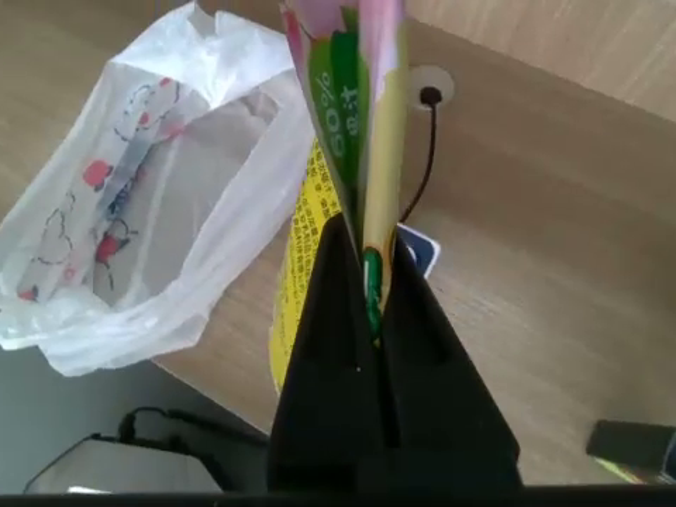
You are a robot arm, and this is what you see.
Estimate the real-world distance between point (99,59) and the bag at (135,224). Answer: 0.21m
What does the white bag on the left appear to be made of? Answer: It appears to be made of thin, translucent plastic.
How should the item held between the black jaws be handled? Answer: It should be held with a gentle but secure grip, so that the thin packaging is neither torn nor dropped.
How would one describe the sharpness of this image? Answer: Somewhat soft and slightly blurry.
